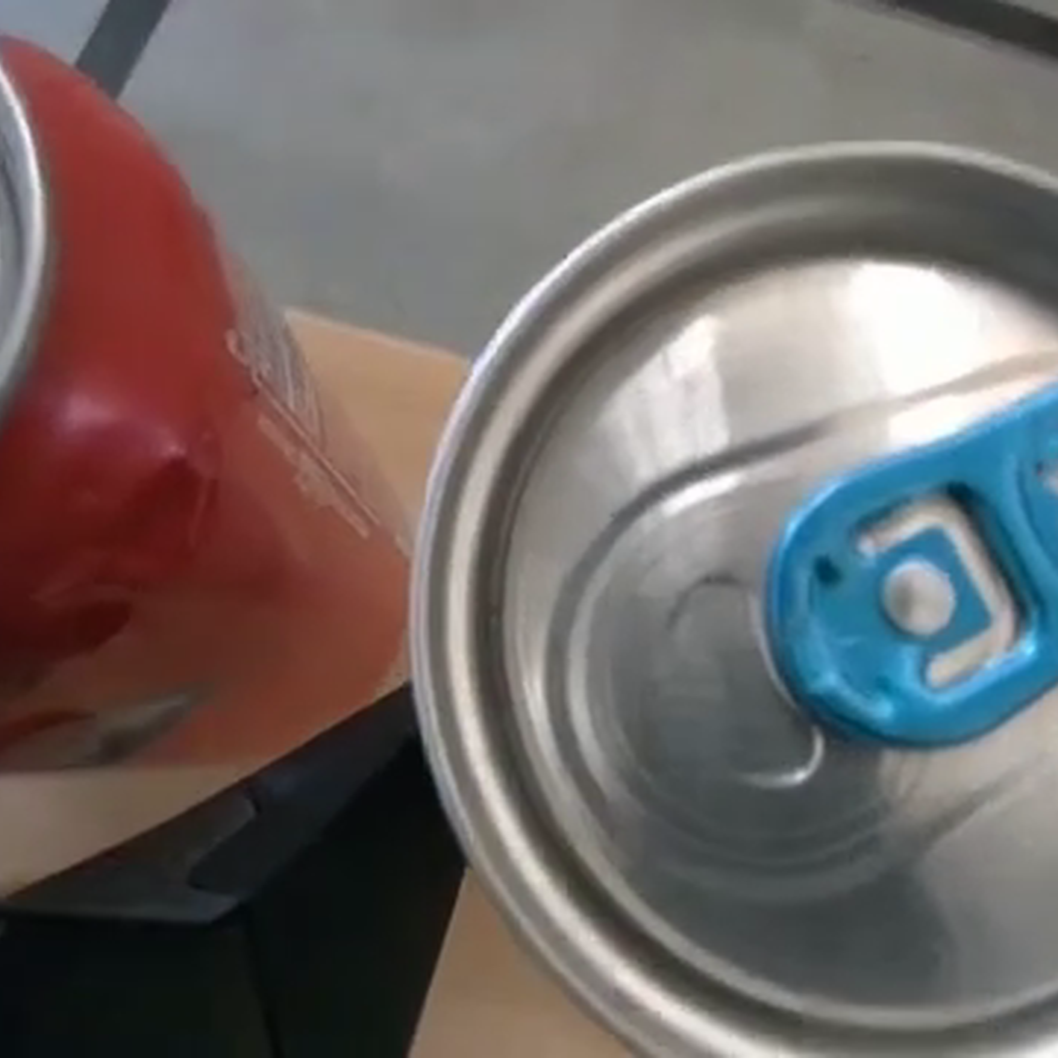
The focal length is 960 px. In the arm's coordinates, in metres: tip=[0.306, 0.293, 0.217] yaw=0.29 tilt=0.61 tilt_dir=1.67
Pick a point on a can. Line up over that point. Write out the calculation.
Can: at (906, 656)
Where the gripper would land: (758, 704)
Error right in the picture ≈ 0.002 m
Error up in the picture ≈ 0.000 m
Picture right, in the arm's axes = (cos(yaw), sin(yaw)) = (cos(0.29), sin(0.29)) = (0.958, 0.286)
Picture up, in the arm's axes = (-sin(yaw), cos(yaw)) = (-0.286, 0.958)
Move = error right * picture right + error up * picture up = 0.002 * (0.958, 0.286) + 0.000 * (-0.286, 0.958) = (0.002, 0.001) m
New position = tip + move = (0.306, 0.293) + (0.002, 0.001) = (0.308, 0.294) m
Distance to move = sqrt(0.002^2 + 0.001^2) = 0.002 m
Lined up already (within 0.02 m)? 0.002 < 0.02, so yes
